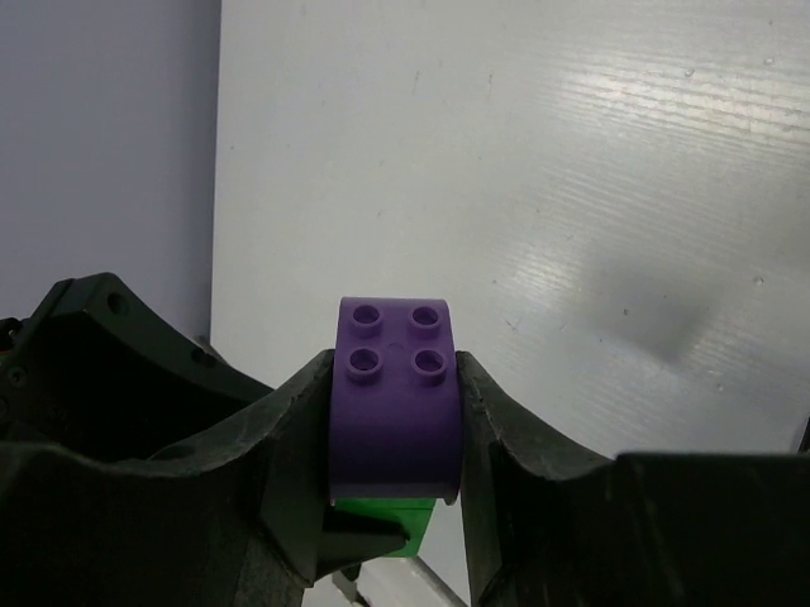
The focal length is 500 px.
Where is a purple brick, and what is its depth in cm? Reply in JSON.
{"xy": [395, 414], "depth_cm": 11.9}
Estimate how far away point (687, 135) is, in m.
0.233
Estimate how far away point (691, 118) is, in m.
0.231
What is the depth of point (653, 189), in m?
0.248
